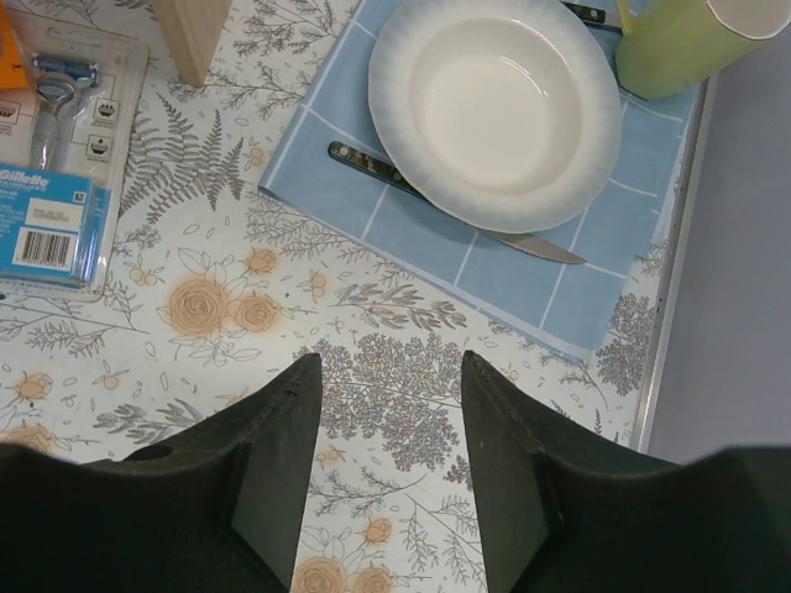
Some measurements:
Need the left-right offset of the plate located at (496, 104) wrt the fingertips. Use cm. 8.4 centimeters to the right.
Tell me the distance between the camera and the plate. Use cm. 40.4 centimeters.
